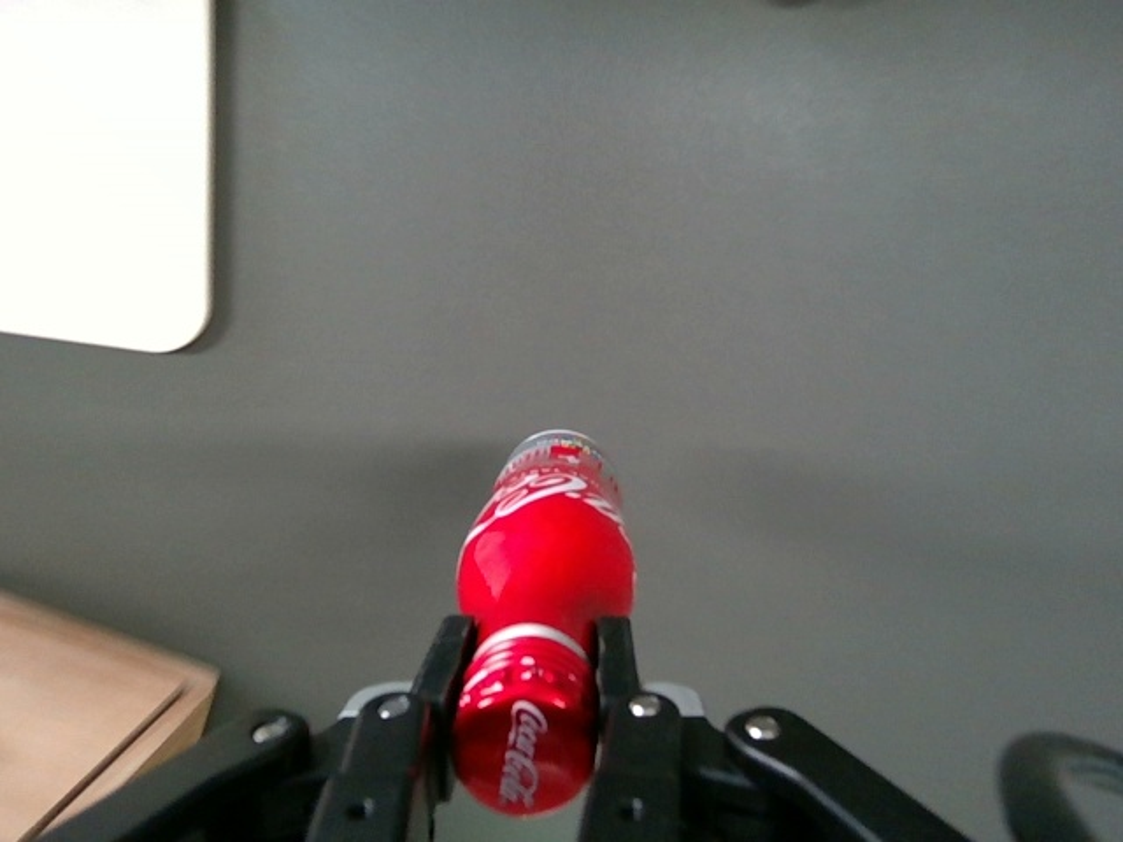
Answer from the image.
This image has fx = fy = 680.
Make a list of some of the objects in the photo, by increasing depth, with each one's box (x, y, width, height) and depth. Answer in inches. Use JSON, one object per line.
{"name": "white rectangular board", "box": [0, 0, 214, 353], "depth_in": 15.9}
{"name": "wooden box", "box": [0, 591, 218, 251], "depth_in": 16.4}

